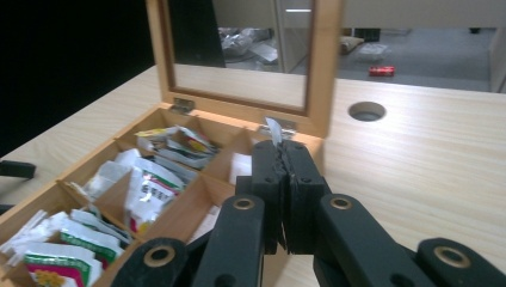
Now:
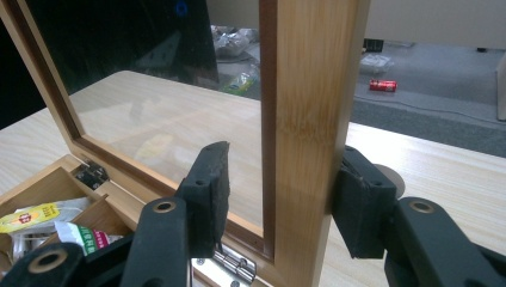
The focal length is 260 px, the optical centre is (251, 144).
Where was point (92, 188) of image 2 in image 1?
[184, 114]
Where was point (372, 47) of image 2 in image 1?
[370, 37]
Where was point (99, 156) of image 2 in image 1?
[189, 94]
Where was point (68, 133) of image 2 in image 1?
[167, 84]
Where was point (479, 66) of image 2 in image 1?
[472, 47]
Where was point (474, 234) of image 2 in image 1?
[429, 131]
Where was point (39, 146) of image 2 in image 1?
[114, 117]
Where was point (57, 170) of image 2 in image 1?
[158, 109]
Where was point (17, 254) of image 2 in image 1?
[150, 149]
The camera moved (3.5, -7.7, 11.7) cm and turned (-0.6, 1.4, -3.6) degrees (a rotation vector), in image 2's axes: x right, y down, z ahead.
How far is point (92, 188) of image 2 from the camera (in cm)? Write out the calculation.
In image 1: (184, 114)
Lens distortion: small
Without the rotation = (184, 114) rotated by (0.6, -1.4, 3.6) degrees = (179, 107)
Shift in x = 179 − 92 = 87 px
Pixels from centre = 179 − 251 = -72 px
Depth = (focal length × move right − pixels from centre × move ahead) / shift = (260 × 3.5 − (-72) × 11.7) / 87 = (910 − (-842.4)) / 87 = 1752.4 / 87 = 20.1 cm
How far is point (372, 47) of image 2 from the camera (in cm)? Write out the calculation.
In image 1: (370, 37)
Lens distortion: small
Without the rotation = (370, 37) rotated by (0.6, -1.4, 3.6) degrees = (369, 42)
Shift in y = 42 − 47 = -5 px, too small to triangulate
Estimated depth ≈ 179.7 cm
